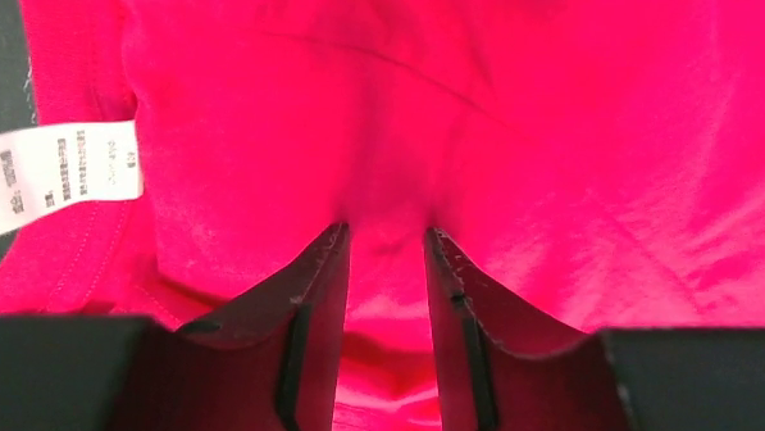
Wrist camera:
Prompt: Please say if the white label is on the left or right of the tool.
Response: For the white label, it's left.

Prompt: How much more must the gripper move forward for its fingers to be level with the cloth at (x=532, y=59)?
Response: Close to 1.0 inches.

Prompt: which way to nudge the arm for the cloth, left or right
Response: Right, judging by the image.

